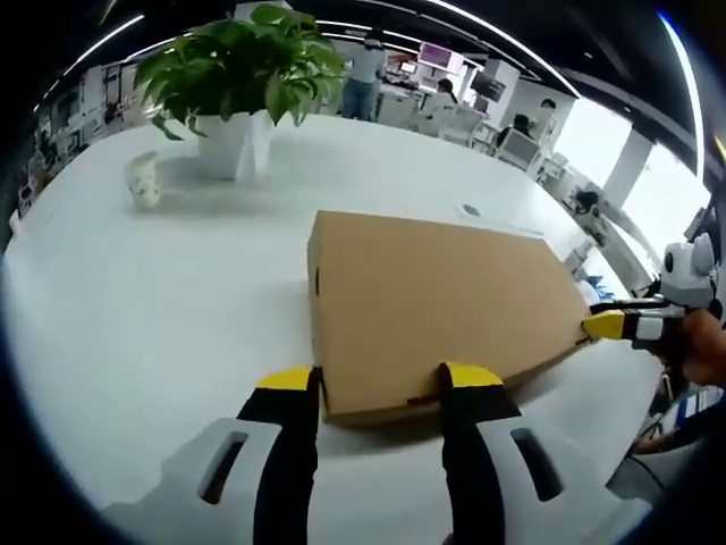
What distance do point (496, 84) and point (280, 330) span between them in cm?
413.3

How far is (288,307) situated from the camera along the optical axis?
8.93 inches

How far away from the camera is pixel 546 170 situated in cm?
339.7

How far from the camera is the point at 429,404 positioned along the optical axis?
0.362ft

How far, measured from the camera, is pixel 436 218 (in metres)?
0.409

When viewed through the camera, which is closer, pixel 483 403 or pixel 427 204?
pixel 483 403

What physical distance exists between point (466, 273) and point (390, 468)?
16.9cm

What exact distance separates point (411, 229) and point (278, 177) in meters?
0.312

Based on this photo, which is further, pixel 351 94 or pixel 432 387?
pixel 351 94

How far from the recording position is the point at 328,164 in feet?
1.541

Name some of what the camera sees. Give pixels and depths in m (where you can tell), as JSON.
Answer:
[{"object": "brown cardboard shoe box", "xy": [437, 301], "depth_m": 0.148}, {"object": "potted plant", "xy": [233, 78]}, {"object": "white table", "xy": [146, 317]}]

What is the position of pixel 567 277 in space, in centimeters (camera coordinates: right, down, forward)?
(23.0, 1.6, 21.5)

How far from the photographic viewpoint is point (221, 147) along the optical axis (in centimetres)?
30.4

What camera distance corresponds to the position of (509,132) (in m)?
2.133

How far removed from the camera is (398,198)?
1.401 feet

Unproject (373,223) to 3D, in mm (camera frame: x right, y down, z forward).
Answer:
(1, -32, 184)

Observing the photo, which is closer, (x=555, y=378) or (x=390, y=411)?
(x=390, y=411)
